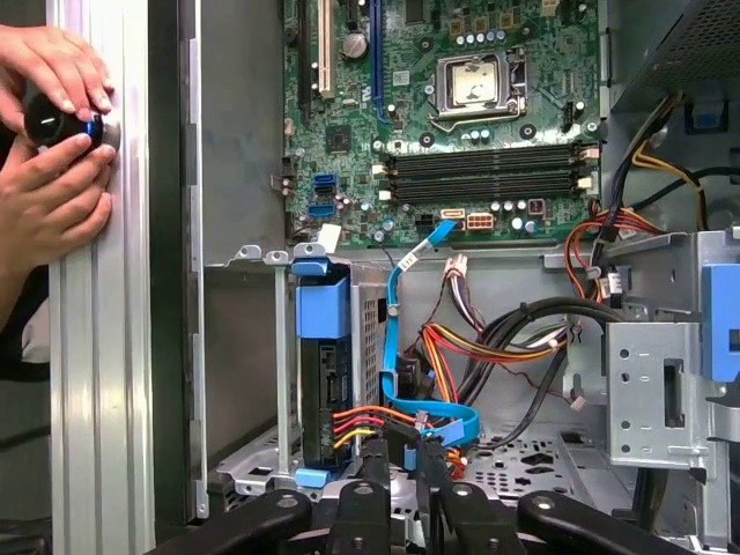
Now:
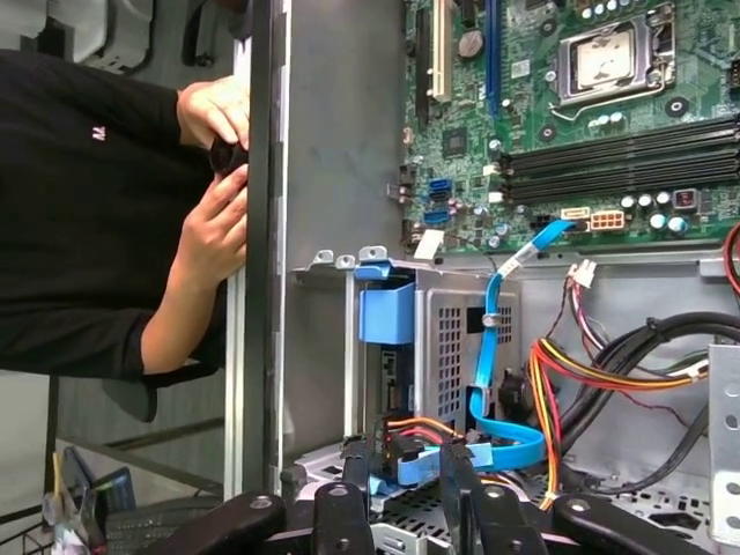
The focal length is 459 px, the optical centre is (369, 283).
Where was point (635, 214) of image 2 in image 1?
[498, 217]
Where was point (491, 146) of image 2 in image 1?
[375, 146]
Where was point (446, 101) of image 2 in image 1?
[330, 97]
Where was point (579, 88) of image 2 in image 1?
[454, 104]
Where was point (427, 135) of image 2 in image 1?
[309, 129]
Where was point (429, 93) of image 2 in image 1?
[314, 87]
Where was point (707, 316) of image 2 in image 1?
[567, 300]
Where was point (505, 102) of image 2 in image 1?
[391, 107]
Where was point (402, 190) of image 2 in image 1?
[286, 182]
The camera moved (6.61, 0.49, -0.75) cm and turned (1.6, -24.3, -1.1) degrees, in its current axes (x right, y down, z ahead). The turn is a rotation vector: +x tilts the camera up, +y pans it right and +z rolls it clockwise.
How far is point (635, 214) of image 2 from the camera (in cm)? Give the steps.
Match in image 1: (498, 217)
Lens distortion: small
With the camera's turn undone = (498, 217) rotated by (-1.6, 24.3, 1.1) degrees = (755, 220)
Disparity in x = 755 − 635 = 120 px
Pixels from centre = 755 − 369 = 386 px
Depth = (focal length × move right − pixels from centre × move ahead) / disparity = (459 × 6.61 − 386 × (-0.75)) / 120 = (3033.99 − (-289.5)) / 120 = 3323.49 / 120 = 27.7 cm
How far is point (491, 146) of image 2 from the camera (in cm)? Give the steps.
Match in image 1: (375, 146)
Lens distortion: small
With the camera's turn undone = (375, 146) rotated by (-1.6, 24.3, 1.1) degrees = (585, 149)
Disparity in x = 585 − 491 = 94 px
Pixels from centre = 585 − 369 = 216 px
Depth = (focal length × move right − pixels from centre × move ahead) / disparity = (459 × 6.61 − 216 × (-0.75)) / 94 = (3033.99 − (-162)) / 94 = 3195.99 / 94 = 34.0 cm
